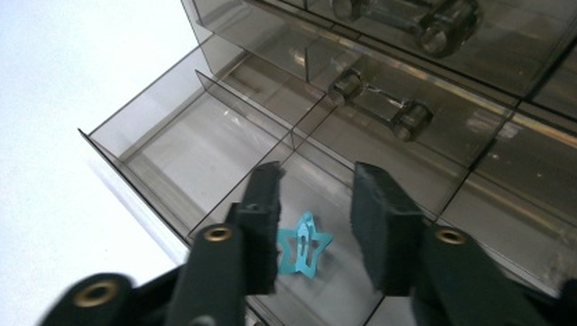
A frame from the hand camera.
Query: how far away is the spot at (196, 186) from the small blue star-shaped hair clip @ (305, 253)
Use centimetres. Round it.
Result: 7
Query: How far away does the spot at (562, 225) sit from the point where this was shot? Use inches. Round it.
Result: 5
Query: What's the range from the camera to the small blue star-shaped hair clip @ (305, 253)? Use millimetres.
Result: 129
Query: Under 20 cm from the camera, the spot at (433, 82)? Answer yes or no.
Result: Yes.
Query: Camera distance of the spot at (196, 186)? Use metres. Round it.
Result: 0.16
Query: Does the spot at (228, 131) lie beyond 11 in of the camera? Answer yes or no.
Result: No.
